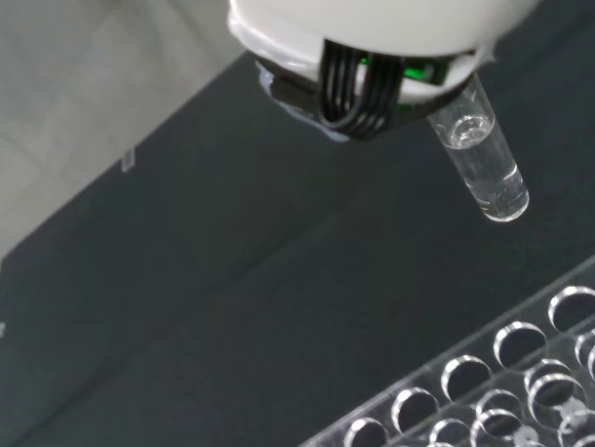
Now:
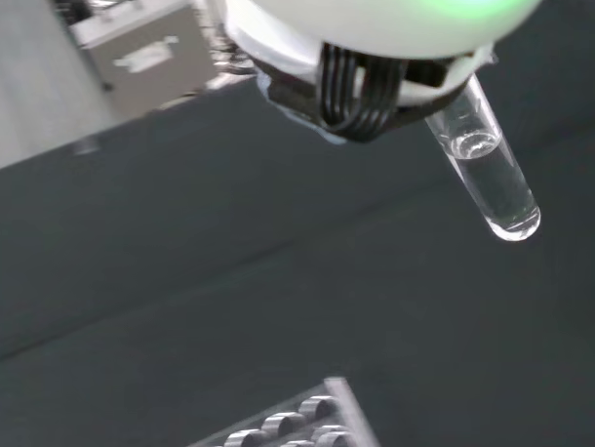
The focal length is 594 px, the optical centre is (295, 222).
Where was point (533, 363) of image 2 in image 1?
out of view
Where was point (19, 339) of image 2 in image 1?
[293, 223]
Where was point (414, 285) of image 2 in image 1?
out of view
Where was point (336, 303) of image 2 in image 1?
out of view
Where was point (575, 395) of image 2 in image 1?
out of view
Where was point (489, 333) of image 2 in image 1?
out of view
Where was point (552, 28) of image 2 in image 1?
out of view
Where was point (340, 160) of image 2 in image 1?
out of view
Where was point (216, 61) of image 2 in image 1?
out of view
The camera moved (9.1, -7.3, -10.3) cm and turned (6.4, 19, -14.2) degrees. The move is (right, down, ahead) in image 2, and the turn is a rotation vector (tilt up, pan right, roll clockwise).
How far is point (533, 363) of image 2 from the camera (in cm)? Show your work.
Match in image 1: out of view, so can't triangulate
Depth ≈ 42.0 cm
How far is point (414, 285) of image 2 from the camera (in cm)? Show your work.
Match in image 1: out of view, so can't triangulate
Depth ≈ 49.1 cm
